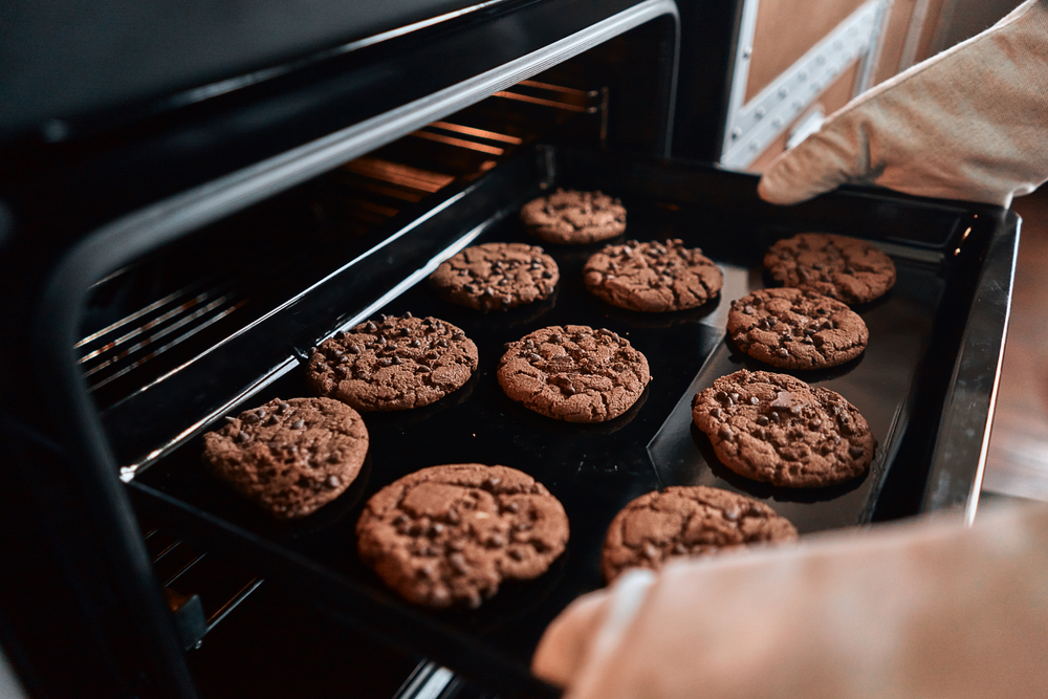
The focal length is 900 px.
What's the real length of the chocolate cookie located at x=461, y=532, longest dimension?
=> 3.3in.
